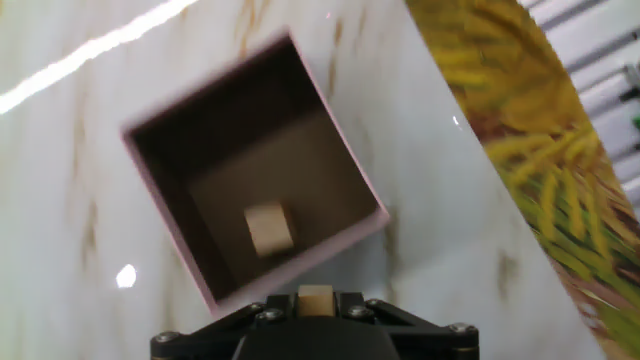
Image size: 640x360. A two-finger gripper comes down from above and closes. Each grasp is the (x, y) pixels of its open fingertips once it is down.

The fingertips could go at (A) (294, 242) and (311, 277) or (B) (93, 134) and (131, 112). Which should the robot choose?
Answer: A

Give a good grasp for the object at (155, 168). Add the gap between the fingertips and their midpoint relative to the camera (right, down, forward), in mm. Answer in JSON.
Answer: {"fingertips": [[325, 139], [354, 123]], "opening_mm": 25, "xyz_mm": [13, -33, 342]}

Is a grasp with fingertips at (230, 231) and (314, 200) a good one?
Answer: Yes

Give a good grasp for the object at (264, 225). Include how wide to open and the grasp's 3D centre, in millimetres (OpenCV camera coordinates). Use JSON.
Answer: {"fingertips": [[246, 236], [306, 218]], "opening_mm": 53, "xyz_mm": [-39, 43, 379]}

